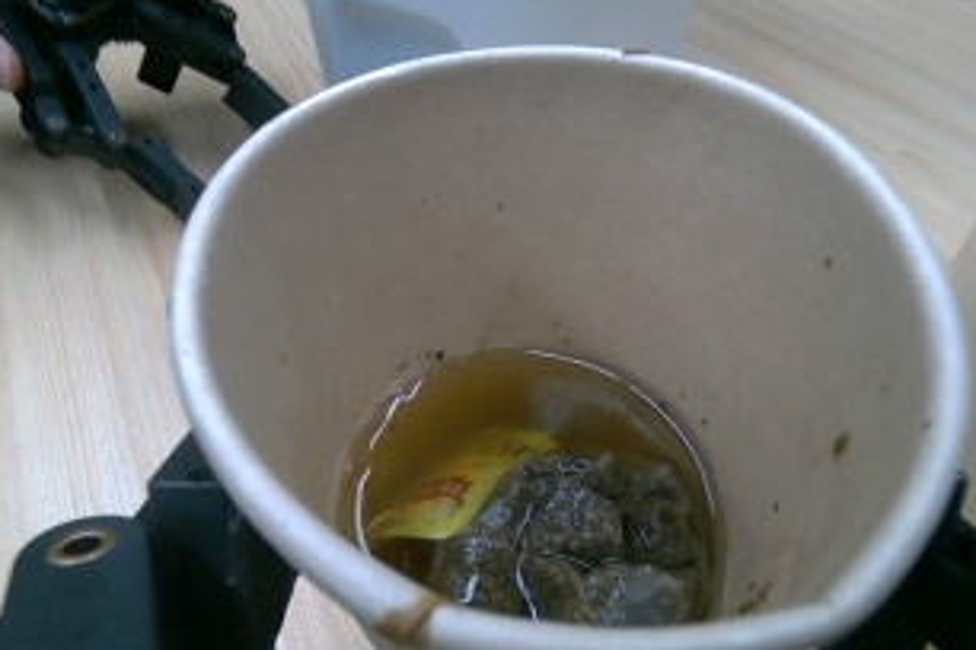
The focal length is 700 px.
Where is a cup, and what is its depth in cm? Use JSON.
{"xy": [397, 14], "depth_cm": 28.5}
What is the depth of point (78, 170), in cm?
35.2
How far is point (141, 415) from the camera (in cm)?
24.4
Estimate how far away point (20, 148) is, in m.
0.369
